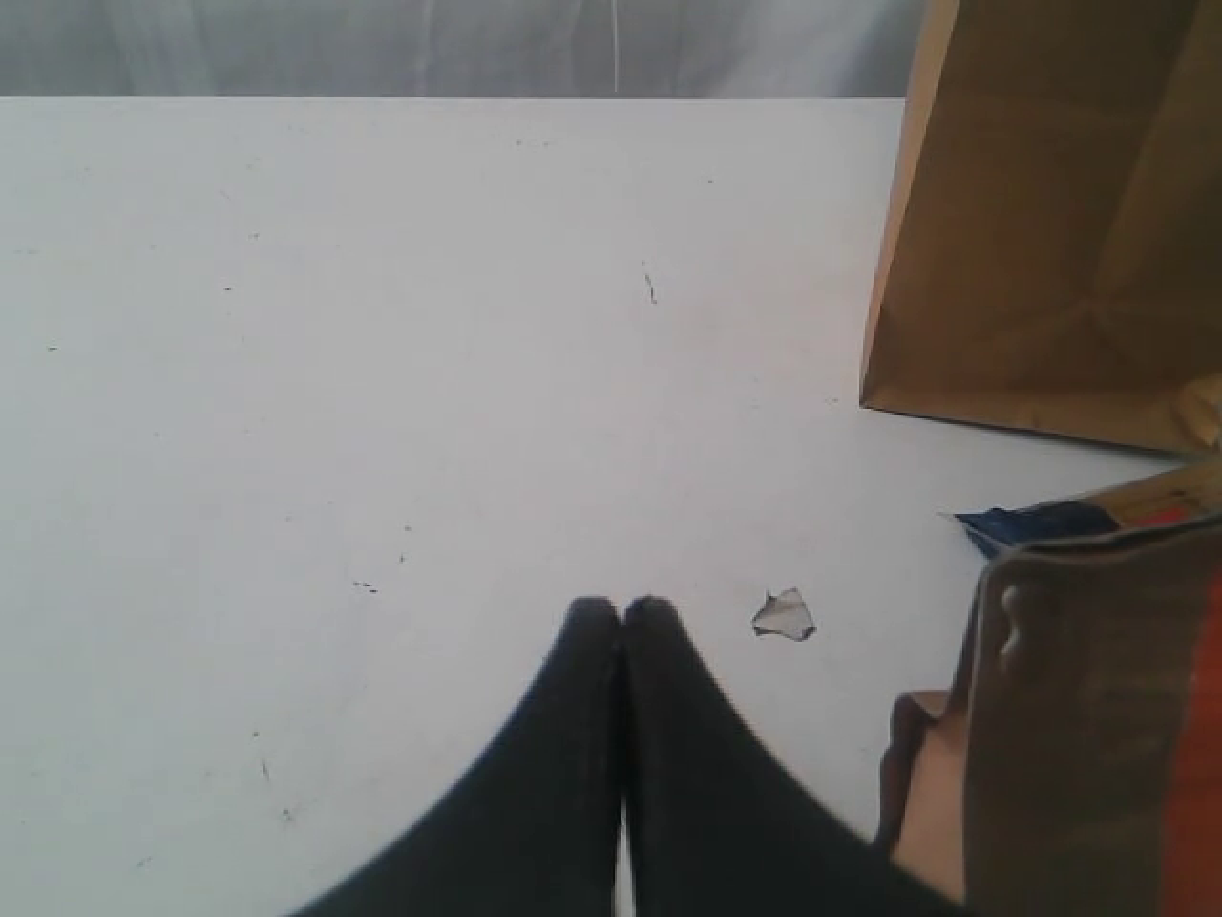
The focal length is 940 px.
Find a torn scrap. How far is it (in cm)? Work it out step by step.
Pixel: (783, 616)
Opposite edges: (755, 615), (810, 615)
Apparent span = 810 - 755 = 55 px
Actual span ≈ 1.9 cm
Depth = focal length · actual span / apparent span = 940 · 1.9 / 55 = 32.5 cm
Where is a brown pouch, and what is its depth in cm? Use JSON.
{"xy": [1051, 281], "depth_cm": 36.6}
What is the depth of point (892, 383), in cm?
41.1
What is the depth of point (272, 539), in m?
0.338
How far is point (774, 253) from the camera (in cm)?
53.1
